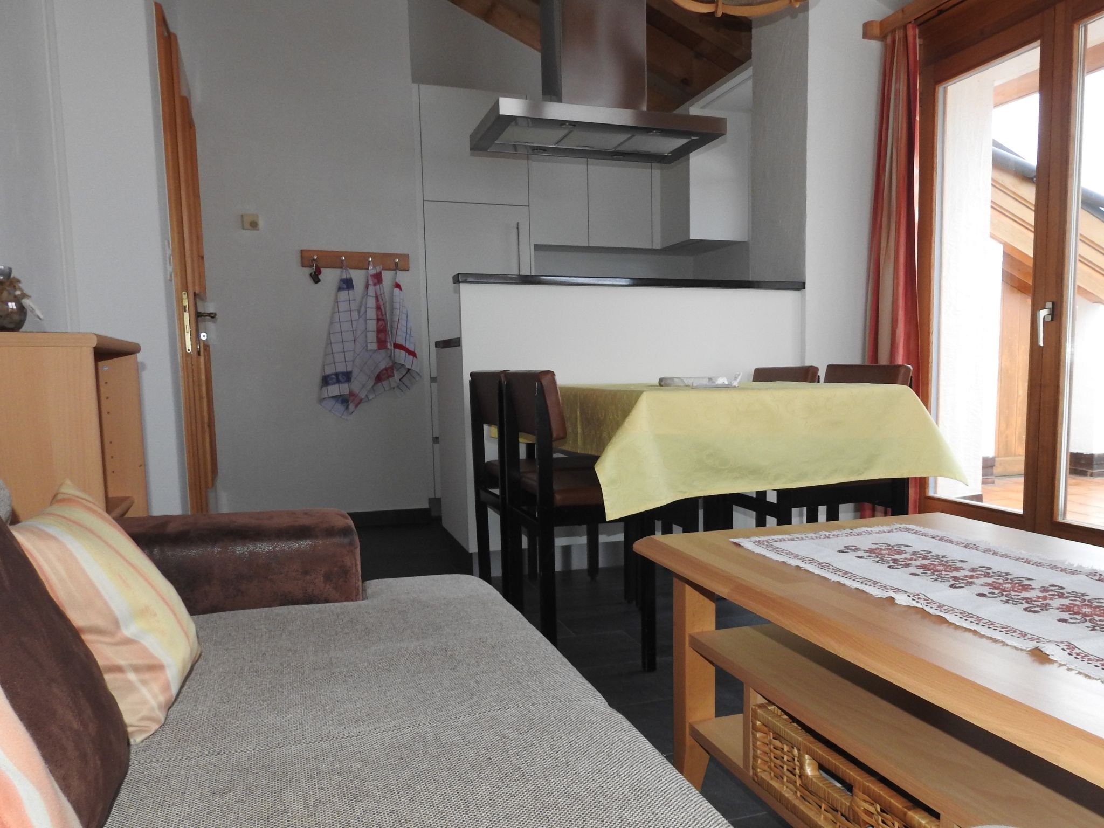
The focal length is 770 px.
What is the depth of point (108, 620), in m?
0.969
